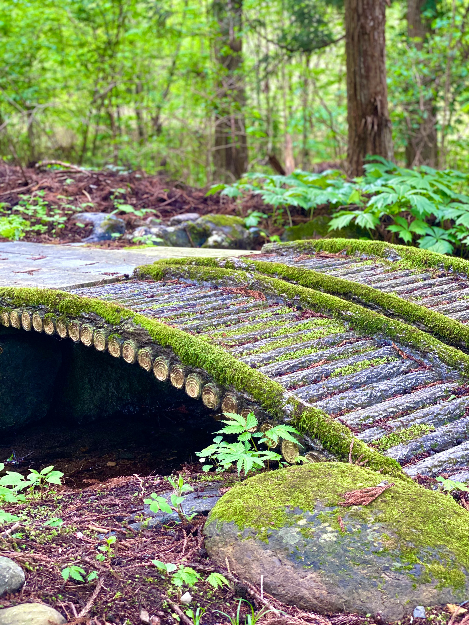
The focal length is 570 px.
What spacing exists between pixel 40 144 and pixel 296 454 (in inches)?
587

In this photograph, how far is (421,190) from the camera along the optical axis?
7.05m

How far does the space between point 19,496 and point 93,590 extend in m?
0.94

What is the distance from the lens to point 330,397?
10.8ft

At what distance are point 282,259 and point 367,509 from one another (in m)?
3.66

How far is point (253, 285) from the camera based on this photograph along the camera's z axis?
484 centimetres

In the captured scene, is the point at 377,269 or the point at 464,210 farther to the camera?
the point at 464,210

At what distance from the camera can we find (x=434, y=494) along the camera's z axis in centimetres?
257

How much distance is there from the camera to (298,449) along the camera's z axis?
3035 millimetres

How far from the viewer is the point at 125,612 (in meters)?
2.05

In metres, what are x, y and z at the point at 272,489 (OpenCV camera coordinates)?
(0.17, 0.82, 2.62)

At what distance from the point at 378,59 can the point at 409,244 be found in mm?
3569

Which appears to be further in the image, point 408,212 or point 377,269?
point 408,212

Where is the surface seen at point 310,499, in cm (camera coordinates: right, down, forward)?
(34, 82, 249)

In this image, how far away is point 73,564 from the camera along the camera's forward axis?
2293 millimetres

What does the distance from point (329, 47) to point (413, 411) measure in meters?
14.1

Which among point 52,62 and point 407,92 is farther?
point 52,62

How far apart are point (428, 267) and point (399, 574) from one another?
3.67 meters

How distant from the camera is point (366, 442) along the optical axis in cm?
298

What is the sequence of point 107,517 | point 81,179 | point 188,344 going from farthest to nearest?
point 81,179 → point 188,344 → point 107,517

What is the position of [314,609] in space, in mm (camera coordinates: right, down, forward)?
(297, 1105, 2107)

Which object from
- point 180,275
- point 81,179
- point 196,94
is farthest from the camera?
point 196,94

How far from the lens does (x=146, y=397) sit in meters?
5.91
